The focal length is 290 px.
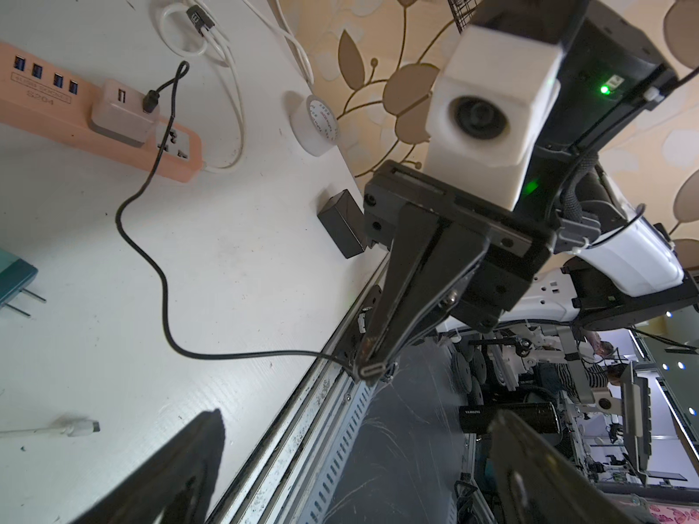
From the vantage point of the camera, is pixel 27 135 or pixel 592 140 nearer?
pixel 592 140

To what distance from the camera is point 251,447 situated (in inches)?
12.97

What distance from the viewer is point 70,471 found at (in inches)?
8.71

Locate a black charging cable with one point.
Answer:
[148, 256]

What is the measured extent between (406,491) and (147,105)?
2.108ft

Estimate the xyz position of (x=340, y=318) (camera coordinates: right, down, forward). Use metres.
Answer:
(-0.014, 0.093, 0.510)

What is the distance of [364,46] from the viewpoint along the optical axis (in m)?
0.624

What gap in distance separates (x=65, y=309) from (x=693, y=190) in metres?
0.898

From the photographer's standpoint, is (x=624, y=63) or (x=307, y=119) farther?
(x=307, y=119)

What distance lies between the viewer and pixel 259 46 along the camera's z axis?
0.527 meters

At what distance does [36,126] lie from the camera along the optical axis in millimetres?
250

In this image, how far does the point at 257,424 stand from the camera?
1.118 ft

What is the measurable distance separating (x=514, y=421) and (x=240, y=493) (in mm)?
328

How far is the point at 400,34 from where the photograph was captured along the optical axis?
58.8 cm

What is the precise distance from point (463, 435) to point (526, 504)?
83.6cm

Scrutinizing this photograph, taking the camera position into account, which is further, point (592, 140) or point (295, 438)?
point (295, 438)

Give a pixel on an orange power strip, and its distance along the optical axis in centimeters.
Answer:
(30, 91), 23.8 centimeters

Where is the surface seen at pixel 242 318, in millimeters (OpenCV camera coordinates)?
(-131, 65, 362)

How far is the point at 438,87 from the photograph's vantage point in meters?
0.119

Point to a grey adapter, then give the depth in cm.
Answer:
(122, 113), 24.7 cm
